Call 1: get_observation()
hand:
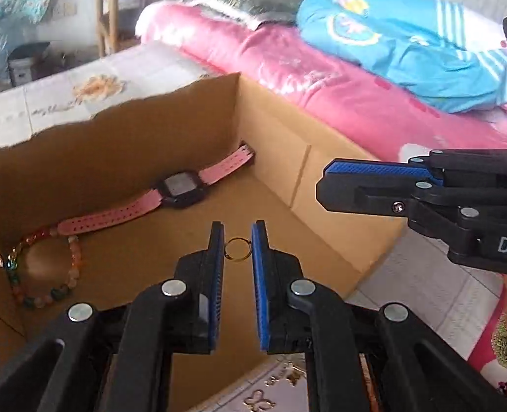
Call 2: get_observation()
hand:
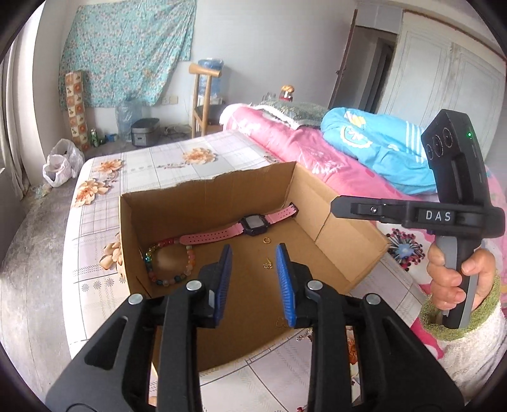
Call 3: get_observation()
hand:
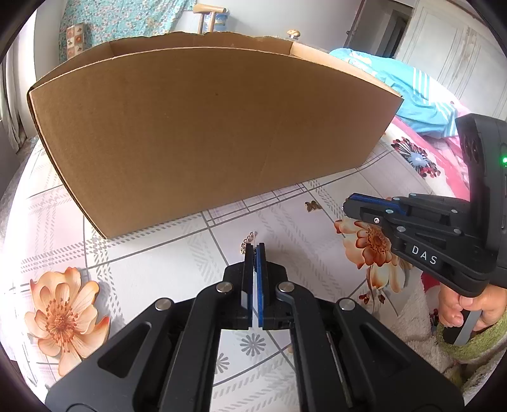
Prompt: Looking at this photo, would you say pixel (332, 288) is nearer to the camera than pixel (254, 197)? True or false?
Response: true

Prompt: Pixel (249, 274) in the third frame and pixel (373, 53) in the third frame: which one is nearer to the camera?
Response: pixel (249, 274) in the third frame

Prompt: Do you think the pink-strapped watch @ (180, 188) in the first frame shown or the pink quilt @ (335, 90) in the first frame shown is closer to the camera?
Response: the pink-strapped watch

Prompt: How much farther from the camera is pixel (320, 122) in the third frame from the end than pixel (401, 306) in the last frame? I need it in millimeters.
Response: 123 mm

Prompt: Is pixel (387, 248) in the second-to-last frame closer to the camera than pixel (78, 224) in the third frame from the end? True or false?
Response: true

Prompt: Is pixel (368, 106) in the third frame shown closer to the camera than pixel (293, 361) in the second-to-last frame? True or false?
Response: true

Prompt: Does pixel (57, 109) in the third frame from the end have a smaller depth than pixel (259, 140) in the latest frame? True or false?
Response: false

